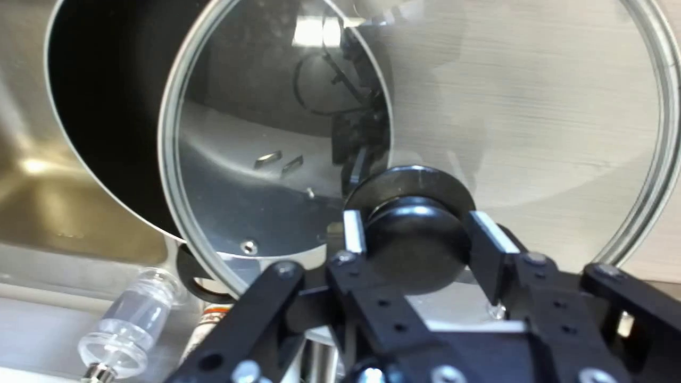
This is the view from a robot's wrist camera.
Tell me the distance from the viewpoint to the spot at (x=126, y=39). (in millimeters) 327 mm
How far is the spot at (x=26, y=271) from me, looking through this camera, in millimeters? 641 mm
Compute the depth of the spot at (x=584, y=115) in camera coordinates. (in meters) 0.345 m
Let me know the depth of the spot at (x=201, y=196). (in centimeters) 21.5 cm
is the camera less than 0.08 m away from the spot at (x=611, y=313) No
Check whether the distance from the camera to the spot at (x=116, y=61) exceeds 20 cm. Yes
